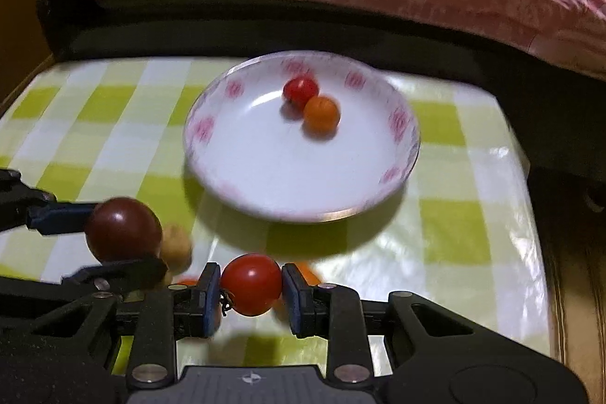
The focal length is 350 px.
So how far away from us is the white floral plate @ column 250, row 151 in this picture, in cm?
28 cm from the camera.
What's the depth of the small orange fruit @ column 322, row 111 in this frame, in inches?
Estimated at 11 in.
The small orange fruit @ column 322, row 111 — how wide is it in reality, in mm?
Roughly 30 mm.
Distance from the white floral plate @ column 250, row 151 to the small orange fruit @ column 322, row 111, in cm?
About 7 cm apart.
